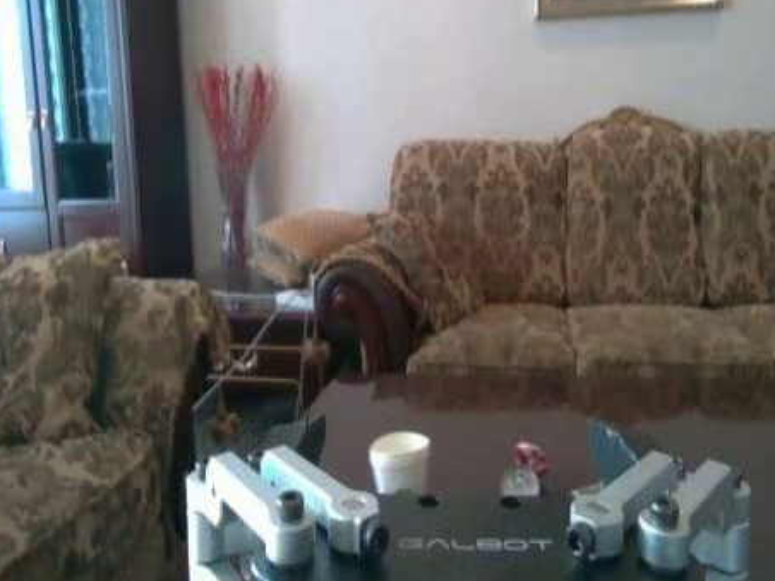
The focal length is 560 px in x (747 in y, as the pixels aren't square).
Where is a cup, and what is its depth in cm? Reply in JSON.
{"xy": [396, 455], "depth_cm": 73.9}
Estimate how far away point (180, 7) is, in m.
2.77
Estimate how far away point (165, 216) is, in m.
2.65
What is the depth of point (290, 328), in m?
1.94
